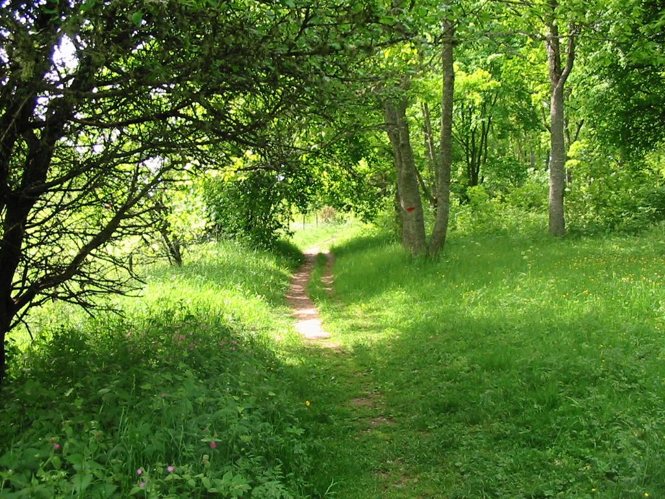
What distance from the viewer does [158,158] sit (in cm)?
498

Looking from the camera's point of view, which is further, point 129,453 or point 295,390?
point 295,390

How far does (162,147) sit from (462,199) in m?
22.9

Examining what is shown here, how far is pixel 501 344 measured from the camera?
6.61 meters

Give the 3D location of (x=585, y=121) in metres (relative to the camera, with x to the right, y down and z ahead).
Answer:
(11.04, -5.60, 21.77)

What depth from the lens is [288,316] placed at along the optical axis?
10.7 meters

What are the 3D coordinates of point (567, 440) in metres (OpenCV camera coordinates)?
(2.06, 1.68, 4.37)

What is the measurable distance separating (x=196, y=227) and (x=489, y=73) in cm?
1184

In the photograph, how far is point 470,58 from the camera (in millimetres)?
18484

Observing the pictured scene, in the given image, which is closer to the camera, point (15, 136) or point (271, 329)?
point (15, 136)

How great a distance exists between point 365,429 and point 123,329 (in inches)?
129

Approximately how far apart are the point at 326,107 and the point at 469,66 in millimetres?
15465

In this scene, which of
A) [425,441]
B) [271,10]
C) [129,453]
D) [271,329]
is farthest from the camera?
[271,329]

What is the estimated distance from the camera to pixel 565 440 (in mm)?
4406

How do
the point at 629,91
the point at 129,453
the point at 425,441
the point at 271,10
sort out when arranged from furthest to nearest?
the point at 629,91
the point at 425,441
the point at 271,10
the point at 129,453

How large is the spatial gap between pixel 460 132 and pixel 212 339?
23542 millimetres

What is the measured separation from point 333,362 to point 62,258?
159 inches

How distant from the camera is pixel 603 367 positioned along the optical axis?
209 inches

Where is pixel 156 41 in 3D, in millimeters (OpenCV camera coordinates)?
(-1442, -1704, 4094)

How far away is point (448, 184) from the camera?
12664 mm

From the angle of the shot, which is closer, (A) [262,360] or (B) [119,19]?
(B) [119,19]

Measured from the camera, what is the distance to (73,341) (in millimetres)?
5480

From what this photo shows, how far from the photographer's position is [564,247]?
12375 millimetres
